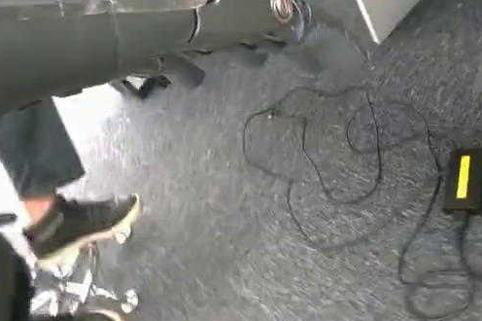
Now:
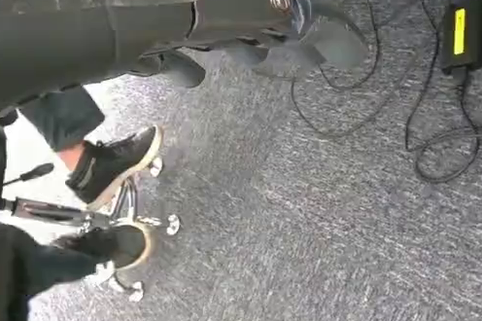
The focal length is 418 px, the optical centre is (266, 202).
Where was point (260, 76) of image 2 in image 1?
[254, 167]
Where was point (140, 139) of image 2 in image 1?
[117, 206]
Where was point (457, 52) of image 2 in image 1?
[459, 196]
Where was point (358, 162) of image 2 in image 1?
[346, 281]
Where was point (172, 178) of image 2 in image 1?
[138, 249]
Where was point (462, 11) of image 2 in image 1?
[467, 158]
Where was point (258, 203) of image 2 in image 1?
[231, 299]
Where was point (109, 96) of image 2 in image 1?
[87, 148]
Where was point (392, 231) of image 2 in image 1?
out of view
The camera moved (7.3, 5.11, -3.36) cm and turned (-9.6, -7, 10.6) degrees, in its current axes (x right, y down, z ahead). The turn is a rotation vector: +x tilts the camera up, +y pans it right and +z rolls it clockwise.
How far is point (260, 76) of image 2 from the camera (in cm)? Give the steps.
Match in image 1: (254, 167)
Lens distortion: small
Corrected for the turn = (254, 167) rotated by (9.6, 7, -10.6) degrees = (292, 93)
Parallax in x = 292 - 260 = 32 px
Pixels from centre = 292 - 266 = 26 px
Depth = (focal length * move right - pixels from centre * move ahead) / parallax = (418 * 7.3 - 26 * (-3.36)) / 32 = (3051.4 - (-87.36)) / 32 = 3138.76 / 32 = 98.1 cm
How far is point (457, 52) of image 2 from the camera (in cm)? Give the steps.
Match in image 1: (459, 196)
Lens distortion: small
Corrected for the turn = (459, 196) rotated by (9.6, 7, -10.6) degrees = (519, 78)
Parallax in x = 519 - 457 = 62 px
Pixels from centre = 519 - 266 = 253 px
Depth = (focal length * move right - pixels from centre * move ahead) / parallax = (418 * 7.3 - 253 * (-3.36)) / 62 = (3051.4 - (-850.08)) / 62 = 3901.48 / 62 = 62.9 cm
